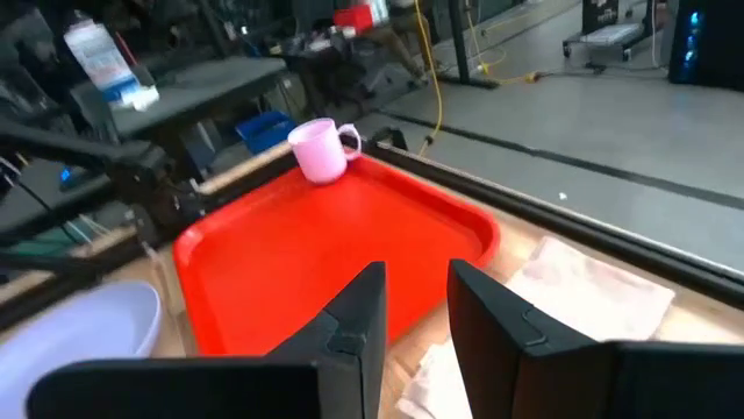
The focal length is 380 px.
**how much sideways and how much vertical for the gripper to target the cloth at 595,297**
0.187 m right / 0.141 m down

**Ignoring left-right and up-down, how far ahead of the fingers along the approach axis is the cloth at 595,297?**
0.200 m

